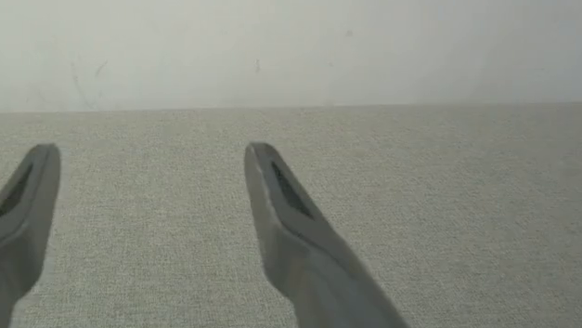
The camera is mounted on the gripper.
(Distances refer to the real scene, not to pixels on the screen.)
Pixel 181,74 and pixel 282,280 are 57.9 cm apart.
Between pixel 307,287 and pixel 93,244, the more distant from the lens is pixel 93,244.
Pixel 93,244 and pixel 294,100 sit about 44.7 cm from each other.
